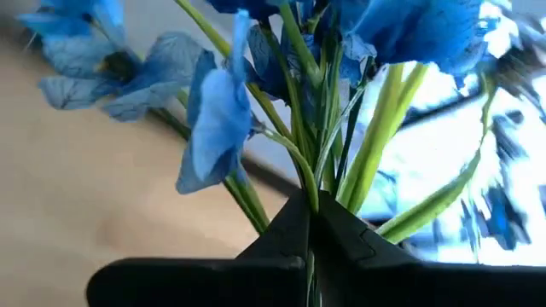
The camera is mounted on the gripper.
Query: Which lies at a shorter distance from the camera: the spot at x=365, y=246 or the gripped blue sprig near x=376, y=34?
1. the gripped blue sprig near x=376, y=34
2. the spot at x=365, y=246
Result: 2
Query: Depth reading at the spot at x=300, y=252?
1. 14cm
2. 4cm
3. 6cm
4. 9cm
Result: 3
Query: Compare the spot at x=328, y=240 with the spot at x=35, y=110: which one is closer to the camera?
1. the spot at x=35, y=110
2. the spot at x=328, y=240
Result: 2
Query: How far is the spot at x=299, y=219 from where the picture was taken?
1. 15cm
2. 8cm
Result: 2
